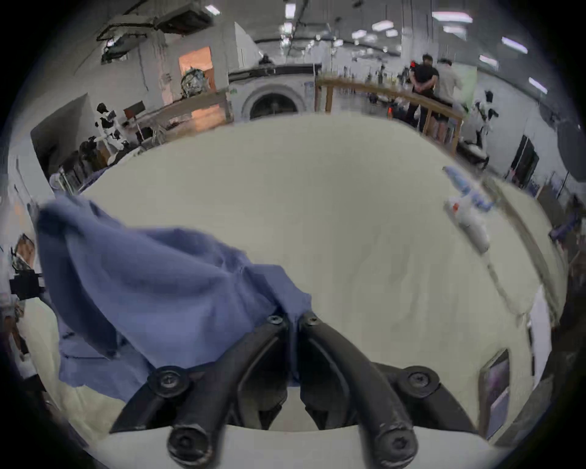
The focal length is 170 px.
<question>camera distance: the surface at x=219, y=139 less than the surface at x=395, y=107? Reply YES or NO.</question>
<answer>YES</answer>
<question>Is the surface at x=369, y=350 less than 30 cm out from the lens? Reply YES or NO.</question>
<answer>YES</answer>
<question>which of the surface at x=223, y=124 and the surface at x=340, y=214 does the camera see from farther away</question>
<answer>the surface at x=223, y=124</answer>
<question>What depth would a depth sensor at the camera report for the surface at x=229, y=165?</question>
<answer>about 39.5 cm</answer>
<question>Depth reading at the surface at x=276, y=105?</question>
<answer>about 103.3 cm</answer>
